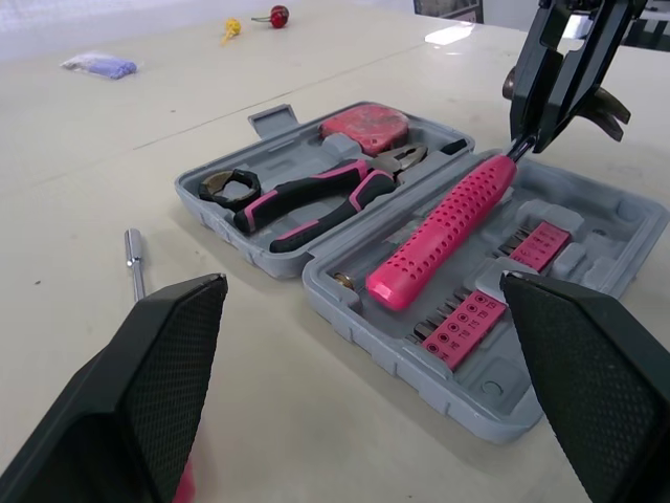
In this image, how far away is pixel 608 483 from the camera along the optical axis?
6.5cm

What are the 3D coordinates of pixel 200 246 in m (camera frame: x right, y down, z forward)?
(-0.081, -0.002, 0.252)

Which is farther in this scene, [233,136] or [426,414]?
[233,136]

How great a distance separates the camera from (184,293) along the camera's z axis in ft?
0.263

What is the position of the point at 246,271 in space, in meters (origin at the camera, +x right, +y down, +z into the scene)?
(-0.049, 0.013, 0.234)

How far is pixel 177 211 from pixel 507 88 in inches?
9.01

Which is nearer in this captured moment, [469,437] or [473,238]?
[469,437]

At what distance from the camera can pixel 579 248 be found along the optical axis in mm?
221

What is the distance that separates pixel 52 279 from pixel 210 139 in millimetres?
188

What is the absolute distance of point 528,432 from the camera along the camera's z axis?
15.7 cm

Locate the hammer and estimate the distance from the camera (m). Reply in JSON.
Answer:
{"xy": [440, 236], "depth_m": 0.205}

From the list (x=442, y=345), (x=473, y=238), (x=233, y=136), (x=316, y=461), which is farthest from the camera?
(x=233, y=136)

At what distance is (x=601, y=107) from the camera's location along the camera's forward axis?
0.218 meters

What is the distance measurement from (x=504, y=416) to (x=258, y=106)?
1.251 feet

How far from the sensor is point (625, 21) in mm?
189

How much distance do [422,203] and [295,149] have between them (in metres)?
0.125

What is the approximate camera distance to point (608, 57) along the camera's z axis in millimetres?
195

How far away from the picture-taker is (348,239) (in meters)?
0.228
